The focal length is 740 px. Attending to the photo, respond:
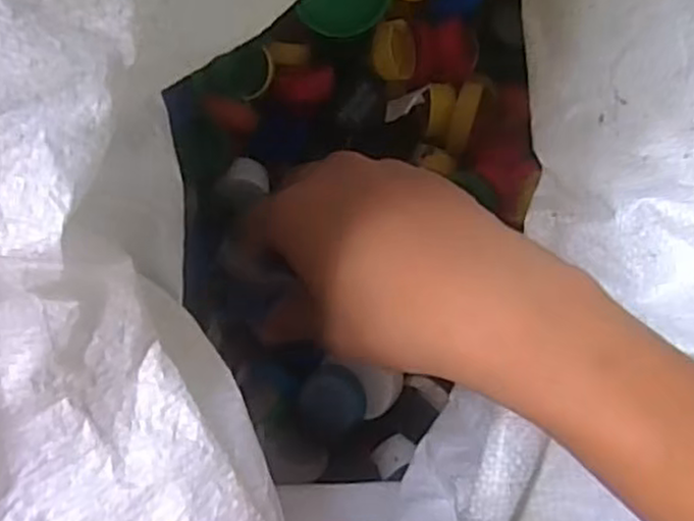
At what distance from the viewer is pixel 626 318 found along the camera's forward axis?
233 millimetres

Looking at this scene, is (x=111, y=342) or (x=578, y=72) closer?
(x=111, y=342)

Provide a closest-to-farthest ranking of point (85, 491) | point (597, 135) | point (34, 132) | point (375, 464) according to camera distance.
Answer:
point (34, 132) → point (85, 491) → point (597, 135) → point (375, 464)

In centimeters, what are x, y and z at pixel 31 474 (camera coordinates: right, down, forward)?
(-7.3, 5.0, 17.2)

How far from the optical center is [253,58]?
36.3 centimetres

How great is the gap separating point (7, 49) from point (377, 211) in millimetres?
140

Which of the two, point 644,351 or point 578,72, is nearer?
point 644,351

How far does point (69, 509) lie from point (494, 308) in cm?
12.9

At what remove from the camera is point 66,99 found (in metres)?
0.137

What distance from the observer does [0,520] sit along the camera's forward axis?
0.168 meters

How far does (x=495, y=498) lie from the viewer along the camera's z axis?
247 mm

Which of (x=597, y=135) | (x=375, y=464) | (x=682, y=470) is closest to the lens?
(x=682, y=470)

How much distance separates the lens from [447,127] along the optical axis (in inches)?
15.35

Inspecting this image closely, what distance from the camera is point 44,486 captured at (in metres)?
0.173

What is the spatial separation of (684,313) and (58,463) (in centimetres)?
21.3

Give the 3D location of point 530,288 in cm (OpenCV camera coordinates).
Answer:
(5.6, 0.8, 22.8)

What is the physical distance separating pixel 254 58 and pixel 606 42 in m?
0.163

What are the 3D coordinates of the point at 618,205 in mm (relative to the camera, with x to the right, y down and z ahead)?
(103, -21, 282)

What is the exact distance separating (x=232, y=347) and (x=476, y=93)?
0.596 ft

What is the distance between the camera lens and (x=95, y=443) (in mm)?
178

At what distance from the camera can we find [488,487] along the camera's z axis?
0.248m

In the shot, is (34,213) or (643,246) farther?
(643,246)

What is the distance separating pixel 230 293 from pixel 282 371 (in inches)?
1.73
